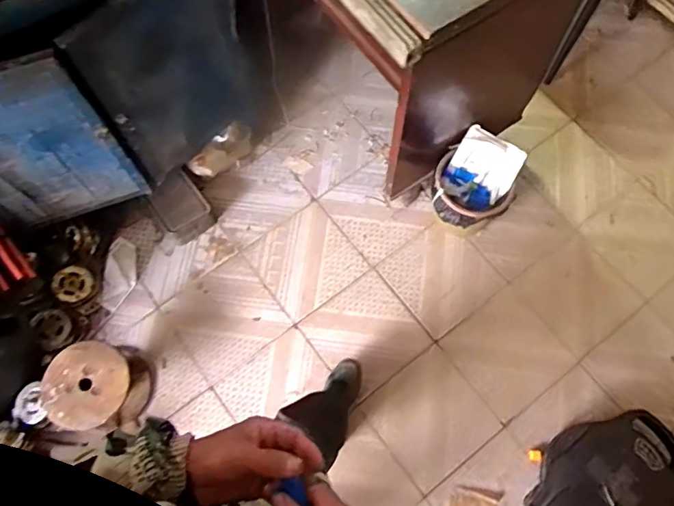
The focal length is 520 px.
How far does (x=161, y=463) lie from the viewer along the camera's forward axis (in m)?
0.492

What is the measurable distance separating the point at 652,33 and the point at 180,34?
5.598 feet

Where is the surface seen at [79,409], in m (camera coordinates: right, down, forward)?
(-0.670, 0.407, 1.354)

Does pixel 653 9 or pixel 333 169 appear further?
pixel 653 9

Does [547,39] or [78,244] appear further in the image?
[78,244]

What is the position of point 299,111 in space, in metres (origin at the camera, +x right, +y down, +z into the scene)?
(-0.127, -0.481, 1.770)

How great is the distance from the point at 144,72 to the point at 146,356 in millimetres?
811

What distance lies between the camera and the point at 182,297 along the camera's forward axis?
1609mm

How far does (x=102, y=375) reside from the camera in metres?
1.361

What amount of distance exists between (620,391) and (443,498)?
0.581 m

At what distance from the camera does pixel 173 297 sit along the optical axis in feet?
5.289

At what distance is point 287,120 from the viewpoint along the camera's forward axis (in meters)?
1.758

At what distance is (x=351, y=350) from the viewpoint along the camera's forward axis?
1.557m

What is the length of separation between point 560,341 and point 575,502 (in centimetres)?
44.2

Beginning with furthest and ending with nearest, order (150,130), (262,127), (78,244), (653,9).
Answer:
1. (653,9)
2. (262,127)
3. (78,244)
4. (150,130)

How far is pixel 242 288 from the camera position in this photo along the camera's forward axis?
1.623 metres

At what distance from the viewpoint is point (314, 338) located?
1.571 m

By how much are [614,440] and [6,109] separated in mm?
1643

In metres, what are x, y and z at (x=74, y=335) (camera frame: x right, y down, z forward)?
(-0.781, 0.245, 1.545)

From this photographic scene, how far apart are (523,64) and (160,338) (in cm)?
129.4

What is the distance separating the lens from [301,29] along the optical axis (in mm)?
1749

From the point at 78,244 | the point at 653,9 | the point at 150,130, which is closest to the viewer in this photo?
the point at 150,130
